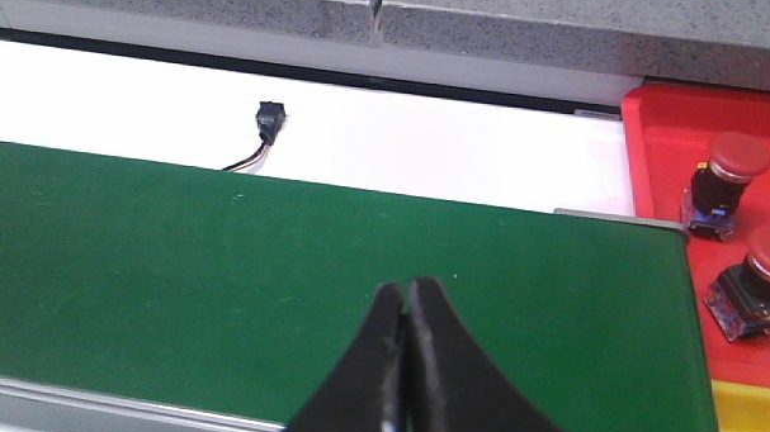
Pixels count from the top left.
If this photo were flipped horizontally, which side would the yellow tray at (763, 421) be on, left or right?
left
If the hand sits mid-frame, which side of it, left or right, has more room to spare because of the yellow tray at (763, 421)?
left
